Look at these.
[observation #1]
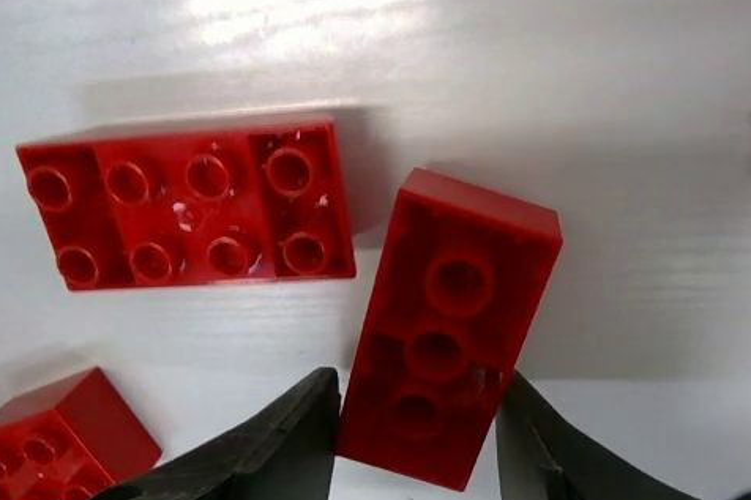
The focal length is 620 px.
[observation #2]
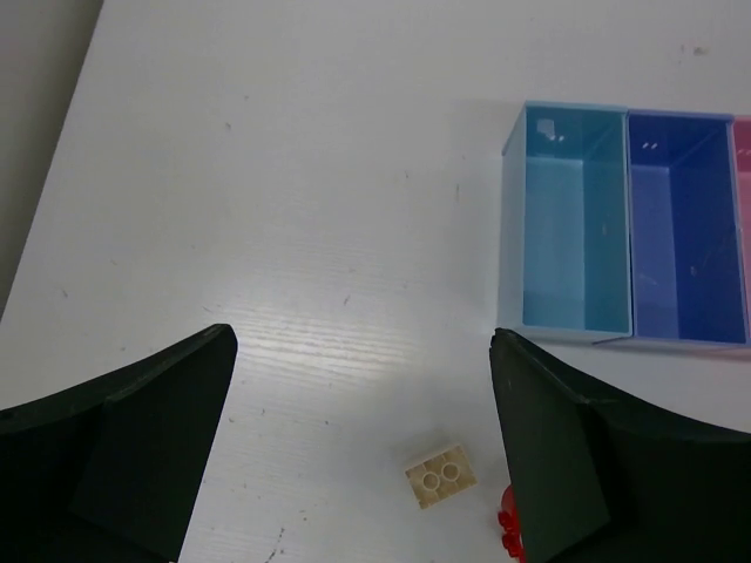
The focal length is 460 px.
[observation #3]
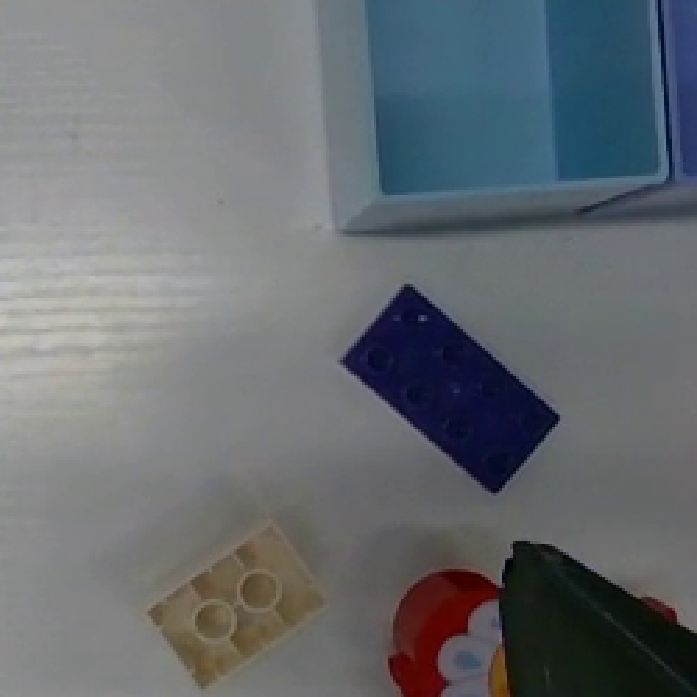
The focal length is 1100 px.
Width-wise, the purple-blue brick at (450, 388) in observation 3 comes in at 3 cm.
